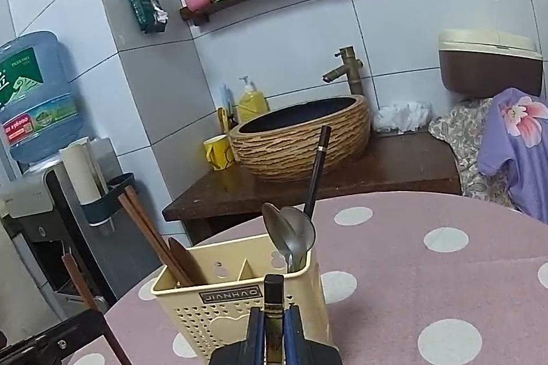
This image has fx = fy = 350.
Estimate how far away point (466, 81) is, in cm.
75.6
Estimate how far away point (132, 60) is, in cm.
89.1
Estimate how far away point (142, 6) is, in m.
0.856
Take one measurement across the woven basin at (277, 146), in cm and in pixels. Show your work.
Real size ~ 35.4 cm
Opposite edges: (236, 158), (369, 121)
Size in the image = sqrt((369 - 236)**2 + (158 - 121)**2) = 138 px
